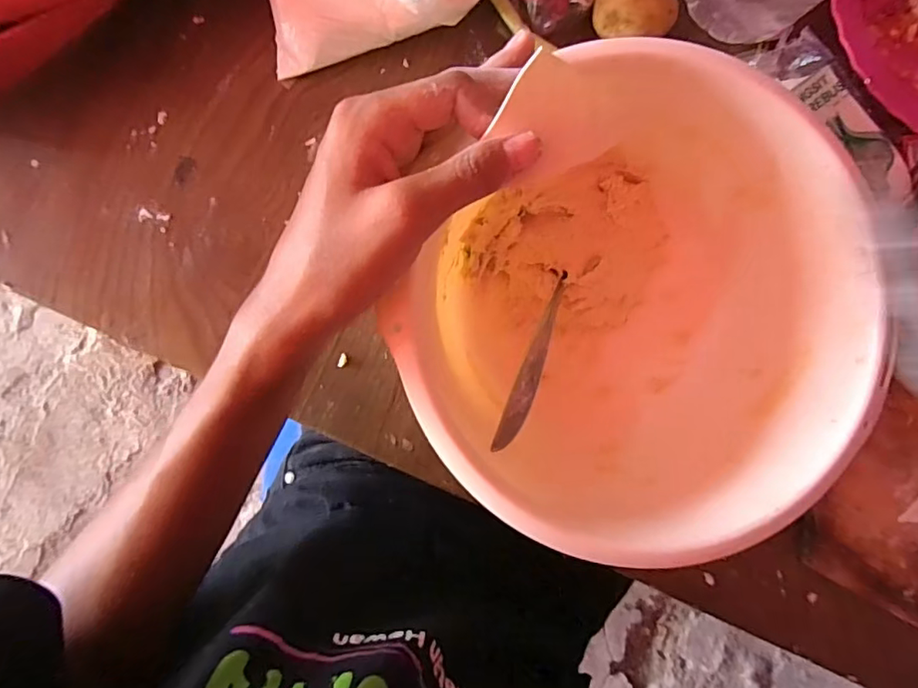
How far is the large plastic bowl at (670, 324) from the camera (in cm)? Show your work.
Opposite edges: (633, 38), (633, 567)
True size ≈ 29.7 cm
Size in the image = 567 - 38 = 529 px
Focal length ≈ 540 px
Distance = focal length × true size / size in the image = 540 × 29.7 / 529 = 30.3 cm
